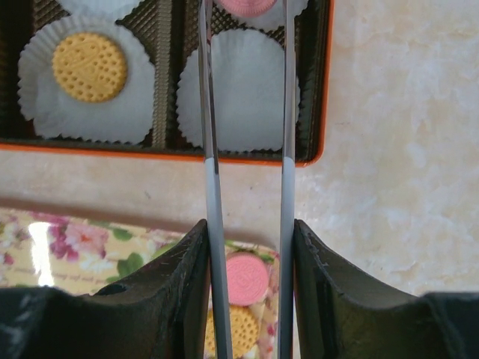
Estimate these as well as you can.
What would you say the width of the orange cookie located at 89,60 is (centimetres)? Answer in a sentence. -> From the image, the width of the orange cookie located at 89,60 is estimated at 4.9 cm.
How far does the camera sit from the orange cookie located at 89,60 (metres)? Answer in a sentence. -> The estimated depth of the orange cookie located at 89,60 from the camera is 0.226 m.
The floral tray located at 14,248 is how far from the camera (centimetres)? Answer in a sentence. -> Along the camera's viewing axis, the floral tray located at 14,248 is 24.9 cm out.
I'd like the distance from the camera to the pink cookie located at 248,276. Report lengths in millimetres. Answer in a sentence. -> The distance between the lens and the pink cookie located at 248,276 is 269 mm.
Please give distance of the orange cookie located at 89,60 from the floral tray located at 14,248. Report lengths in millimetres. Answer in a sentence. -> In the real scene, the orange cookie located at 89,60 and the floral tray located at 14,248 are separated by 157 mm, point to point.
